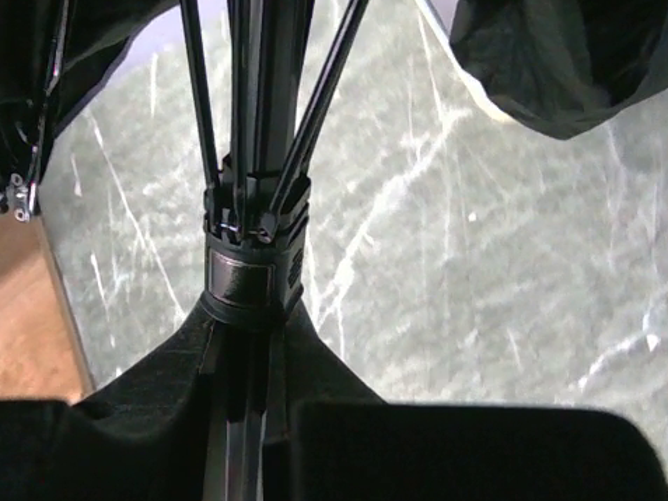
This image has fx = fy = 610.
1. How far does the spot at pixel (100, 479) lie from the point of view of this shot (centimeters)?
roughly 4 centimeters
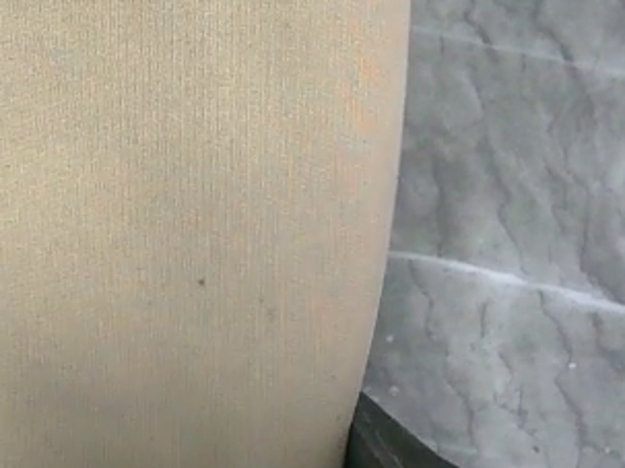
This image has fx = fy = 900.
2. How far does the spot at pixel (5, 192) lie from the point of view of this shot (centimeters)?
roughly 10 centimeters
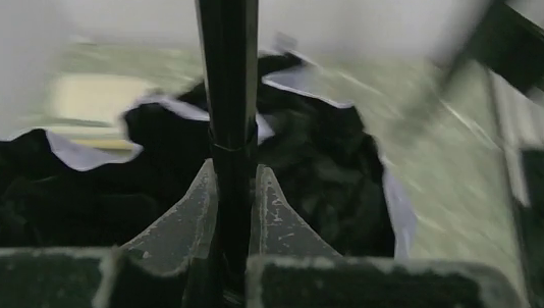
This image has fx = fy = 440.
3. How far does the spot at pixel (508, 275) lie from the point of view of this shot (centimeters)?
roughly 51 centimeters
